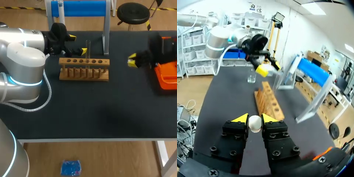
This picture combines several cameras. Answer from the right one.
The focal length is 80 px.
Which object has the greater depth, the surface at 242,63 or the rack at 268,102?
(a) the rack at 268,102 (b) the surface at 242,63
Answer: (b)
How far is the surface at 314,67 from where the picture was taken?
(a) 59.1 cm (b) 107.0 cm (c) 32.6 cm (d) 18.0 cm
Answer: (c)
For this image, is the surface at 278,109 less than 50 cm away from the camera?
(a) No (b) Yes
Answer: (b)
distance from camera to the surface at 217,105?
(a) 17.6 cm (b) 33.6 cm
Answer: (b)
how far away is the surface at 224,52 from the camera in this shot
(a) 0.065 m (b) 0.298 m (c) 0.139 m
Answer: (b)
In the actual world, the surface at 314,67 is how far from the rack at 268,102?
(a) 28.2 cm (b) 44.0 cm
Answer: (a)
